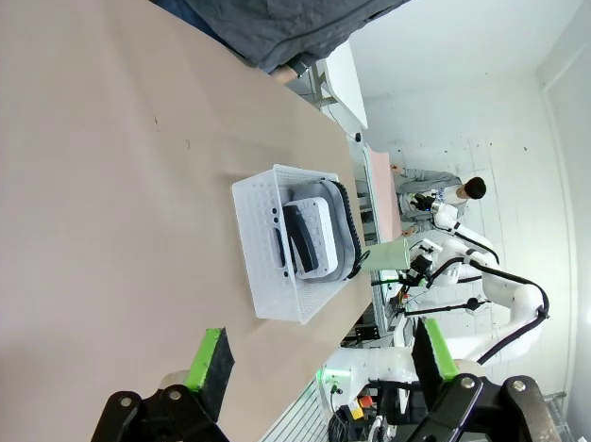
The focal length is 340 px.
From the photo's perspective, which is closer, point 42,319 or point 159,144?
point 42,319

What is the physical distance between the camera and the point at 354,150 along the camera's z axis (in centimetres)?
200.8

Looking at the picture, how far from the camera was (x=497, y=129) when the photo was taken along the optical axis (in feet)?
10.037

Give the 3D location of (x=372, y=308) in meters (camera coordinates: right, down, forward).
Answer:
(0.524, 0.596, 2.241)

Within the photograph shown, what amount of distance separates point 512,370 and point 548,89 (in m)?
3.059

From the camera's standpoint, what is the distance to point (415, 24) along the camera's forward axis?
7.578ft

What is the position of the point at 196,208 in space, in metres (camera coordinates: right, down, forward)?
(-0.118, -0.015, 0.398)

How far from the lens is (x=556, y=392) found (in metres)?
2.727

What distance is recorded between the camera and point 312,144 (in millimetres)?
826

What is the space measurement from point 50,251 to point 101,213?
0.063m

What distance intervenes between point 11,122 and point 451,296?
3562 millimetres

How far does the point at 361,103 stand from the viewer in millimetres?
1610

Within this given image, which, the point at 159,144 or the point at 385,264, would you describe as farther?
the point at 385,264

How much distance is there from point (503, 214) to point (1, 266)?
12.207 feet

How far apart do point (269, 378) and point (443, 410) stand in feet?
1.493

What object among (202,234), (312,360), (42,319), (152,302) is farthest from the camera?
(312,360)

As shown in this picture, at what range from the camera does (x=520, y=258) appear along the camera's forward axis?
2.990m

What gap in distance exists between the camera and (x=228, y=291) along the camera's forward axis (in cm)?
43.1

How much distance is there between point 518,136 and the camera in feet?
9.722

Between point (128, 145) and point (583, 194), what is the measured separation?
362.7cm

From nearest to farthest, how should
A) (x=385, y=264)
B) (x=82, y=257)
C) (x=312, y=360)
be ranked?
(x=82, y=257)
(x=312, y=360)
(x=385, y=264)

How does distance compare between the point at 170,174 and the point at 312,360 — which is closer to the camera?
the point at 170,174

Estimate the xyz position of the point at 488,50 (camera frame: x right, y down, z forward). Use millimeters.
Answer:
(1787, -1596, 2546)
